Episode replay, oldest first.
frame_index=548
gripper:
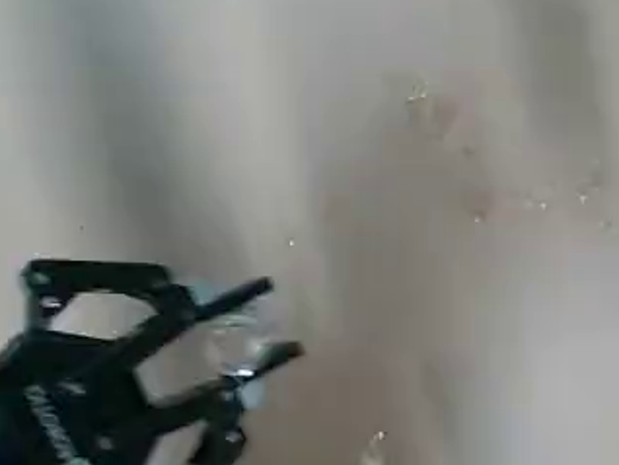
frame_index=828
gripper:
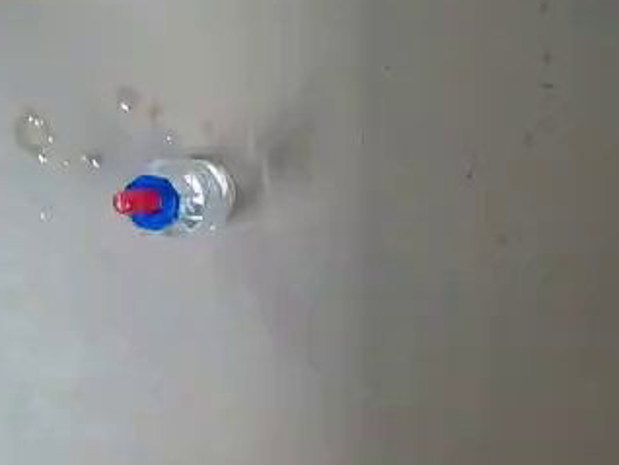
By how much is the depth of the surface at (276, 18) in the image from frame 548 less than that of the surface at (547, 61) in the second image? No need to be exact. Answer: 8 cm
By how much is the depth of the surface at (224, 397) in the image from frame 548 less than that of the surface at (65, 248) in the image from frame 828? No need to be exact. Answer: 29 cm
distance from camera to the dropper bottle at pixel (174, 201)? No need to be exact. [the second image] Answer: 51 cm
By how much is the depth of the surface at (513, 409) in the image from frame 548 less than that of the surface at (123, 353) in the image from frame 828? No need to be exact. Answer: 20 cm
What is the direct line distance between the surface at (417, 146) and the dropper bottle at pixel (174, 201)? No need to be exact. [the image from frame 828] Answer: 19 cm
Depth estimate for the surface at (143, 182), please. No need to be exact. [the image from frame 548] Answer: 54 cm
